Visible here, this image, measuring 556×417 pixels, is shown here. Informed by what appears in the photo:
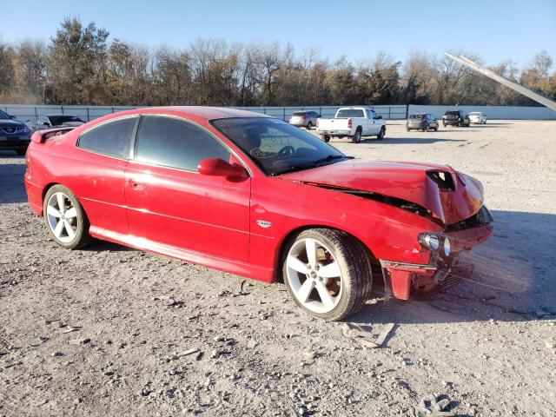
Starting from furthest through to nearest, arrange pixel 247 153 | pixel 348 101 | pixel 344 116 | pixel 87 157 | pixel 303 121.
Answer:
pixel 348 101 → pixel 303 121 → pixel 344 116 → pixel 87 157 → pixel 247 153

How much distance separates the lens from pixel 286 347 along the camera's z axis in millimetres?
3004

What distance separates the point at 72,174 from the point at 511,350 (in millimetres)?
4249

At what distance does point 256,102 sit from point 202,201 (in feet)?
189

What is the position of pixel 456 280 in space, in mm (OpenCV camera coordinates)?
(1410, 566, 3566)

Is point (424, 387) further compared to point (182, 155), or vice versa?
point (182, 155)

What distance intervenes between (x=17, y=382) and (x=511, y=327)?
10.8 feet

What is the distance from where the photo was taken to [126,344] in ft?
9.91

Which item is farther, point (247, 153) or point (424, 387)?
point (247, 153)

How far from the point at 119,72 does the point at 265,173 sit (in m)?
52.9

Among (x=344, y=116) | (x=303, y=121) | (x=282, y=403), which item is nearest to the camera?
(x=282, y=403)

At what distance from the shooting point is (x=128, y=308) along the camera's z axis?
3.58 meters

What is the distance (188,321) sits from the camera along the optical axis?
11.1 ft

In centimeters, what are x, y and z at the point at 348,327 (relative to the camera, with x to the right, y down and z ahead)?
(51, 87, 328)

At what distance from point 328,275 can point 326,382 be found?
2.90 feet

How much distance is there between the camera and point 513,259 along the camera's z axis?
15.5 feet

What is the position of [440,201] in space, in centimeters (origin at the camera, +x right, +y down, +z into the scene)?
(119, -5, 333)

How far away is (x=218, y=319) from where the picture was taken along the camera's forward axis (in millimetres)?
3418

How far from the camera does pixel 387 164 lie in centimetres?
395

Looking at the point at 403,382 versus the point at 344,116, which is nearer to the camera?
the point at 403,382

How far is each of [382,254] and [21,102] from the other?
180ft

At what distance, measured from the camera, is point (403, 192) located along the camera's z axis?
10.7ft

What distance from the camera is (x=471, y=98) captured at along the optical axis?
79.8 m
